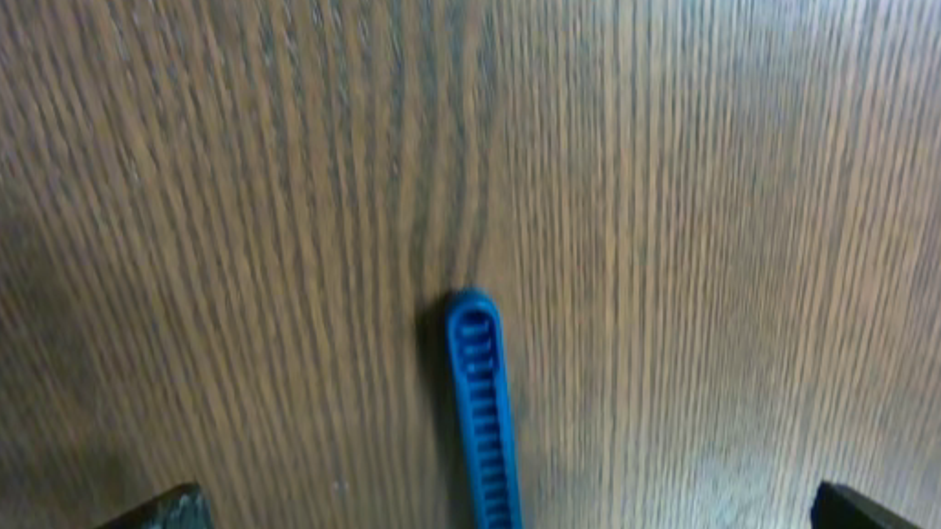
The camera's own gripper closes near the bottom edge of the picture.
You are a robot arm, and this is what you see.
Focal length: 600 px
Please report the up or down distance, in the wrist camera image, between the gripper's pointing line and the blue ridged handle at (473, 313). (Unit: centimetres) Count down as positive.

-1.9

